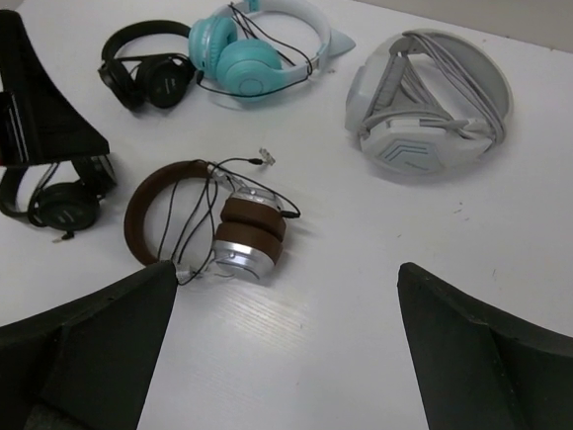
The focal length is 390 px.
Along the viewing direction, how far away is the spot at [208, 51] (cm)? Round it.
The spot at [208, 51] has a depth from the camera of 53 cm.
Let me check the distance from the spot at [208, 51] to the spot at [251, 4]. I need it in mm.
Straight-line distance, the spot at [208, 51] to the spot at [251, 4]: 143 mm.
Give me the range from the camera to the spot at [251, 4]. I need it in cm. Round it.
From the viewpoint of this photo, the spot at [251, 4] is 61 cm away.
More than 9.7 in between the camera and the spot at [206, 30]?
yes
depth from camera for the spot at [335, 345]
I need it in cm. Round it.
The range from the camera to the spot at [335, 345] is 43 cm.
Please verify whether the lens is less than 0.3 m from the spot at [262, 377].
no
